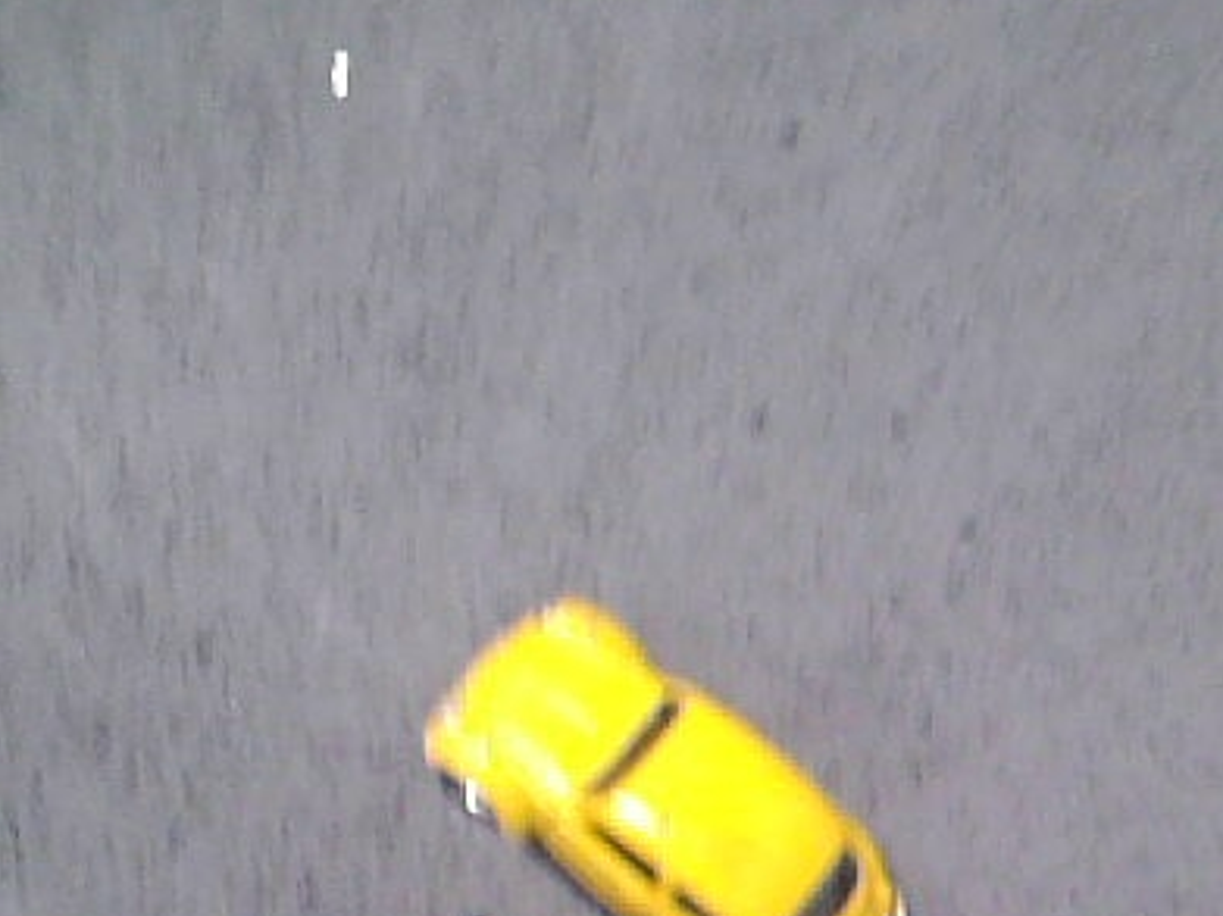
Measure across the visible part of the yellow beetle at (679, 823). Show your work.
Actual span ~ 4.7 cm
Edge pixels: (610, 907), (756, 732)
Span in the image = sqrt((756 - 610)**2 + (907 - 732)**2) = 228 px
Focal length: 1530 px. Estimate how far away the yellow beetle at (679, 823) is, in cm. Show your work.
Depth = focal length * actual span / span in the image = 1530 * 4.7 / 228 = 31.5 cm
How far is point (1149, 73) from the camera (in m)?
0.463
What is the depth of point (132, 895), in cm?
30.1
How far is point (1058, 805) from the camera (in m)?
0.369
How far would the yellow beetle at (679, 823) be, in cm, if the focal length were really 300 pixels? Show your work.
Depth = focal length * actual span / span in the image = 300 * 4.7 / 228 = 6.2 cm
